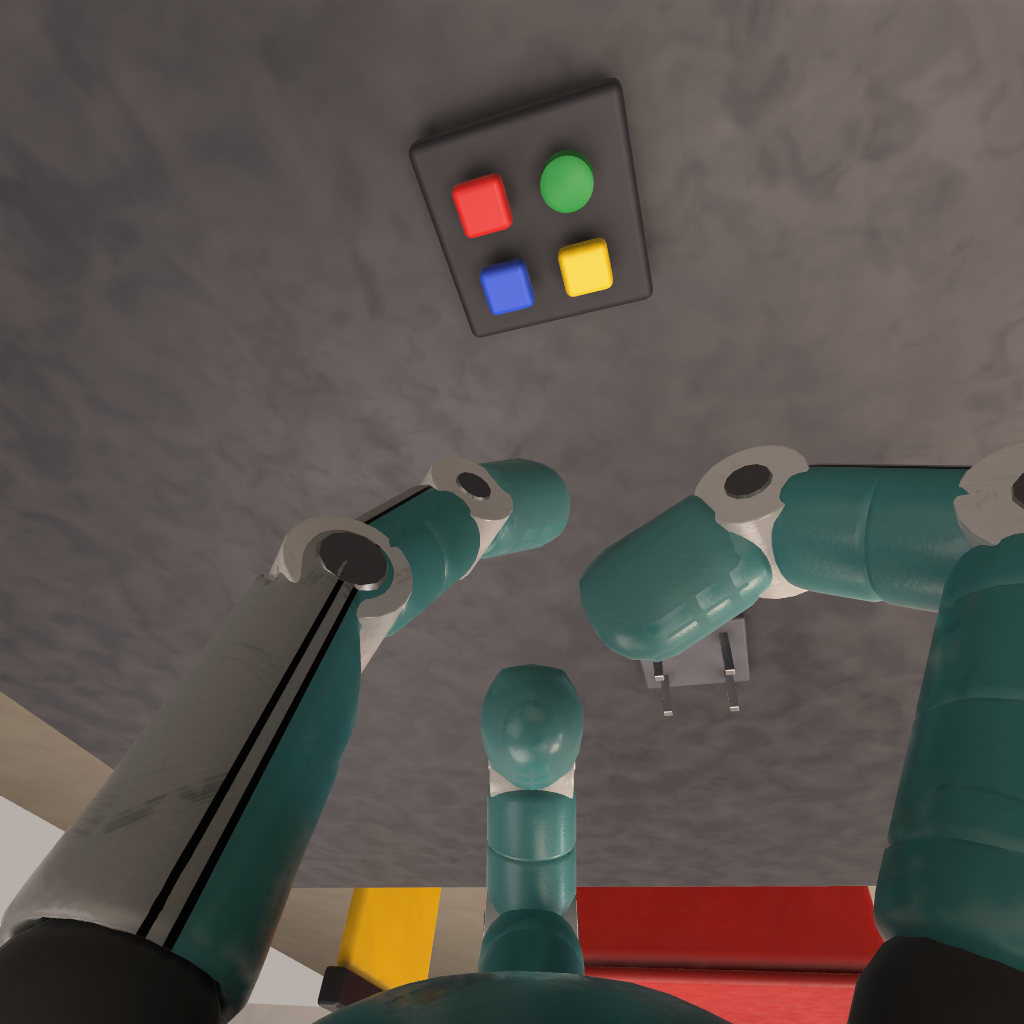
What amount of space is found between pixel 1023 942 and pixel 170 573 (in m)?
0.68

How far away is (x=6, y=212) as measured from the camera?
0.39 metres

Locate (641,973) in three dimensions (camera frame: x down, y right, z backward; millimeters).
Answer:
(1370, 384, -1924)

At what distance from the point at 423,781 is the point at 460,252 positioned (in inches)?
28.84

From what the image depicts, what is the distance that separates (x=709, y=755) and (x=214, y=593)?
577 mm

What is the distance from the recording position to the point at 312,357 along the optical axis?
44.1cm

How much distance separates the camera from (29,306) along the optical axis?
0.43 meters

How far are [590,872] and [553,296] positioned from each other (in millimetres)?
993

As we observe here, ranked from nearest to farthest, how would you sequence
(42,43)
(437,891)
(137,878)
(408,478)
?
(137,878)
(42,43)
(408,478)
(437,891)

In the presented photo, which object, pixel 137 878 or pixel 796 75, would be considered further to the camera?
pixel 796 75

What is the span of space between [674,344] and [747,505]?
0.35 m

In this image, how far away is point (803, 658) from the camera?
0.62m

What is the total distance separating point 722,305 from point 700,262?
0.103 ft

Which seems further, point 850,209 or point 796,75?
point 850,209

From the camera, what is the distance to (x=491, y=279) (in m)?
0.35

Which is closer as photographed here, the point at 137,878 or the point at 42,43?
the point at 137,878

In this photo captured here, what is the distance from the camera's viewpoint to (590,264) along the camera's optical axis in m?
0.34

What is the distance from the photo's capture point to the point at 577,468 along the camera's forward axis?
0.49m

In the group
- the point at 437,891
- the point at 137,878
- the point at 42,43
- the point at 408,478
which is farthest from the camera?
the point at 437,891

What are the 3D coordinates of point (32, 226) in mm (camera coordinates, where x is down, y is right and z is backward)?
(-174, -292, -395)

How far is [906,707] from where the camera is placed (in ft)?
2.17

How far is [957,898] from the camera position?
4.6 cm

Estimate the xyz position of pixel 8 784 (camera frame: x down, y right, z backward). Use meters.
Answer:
(1.526, -2.819, -3.630)
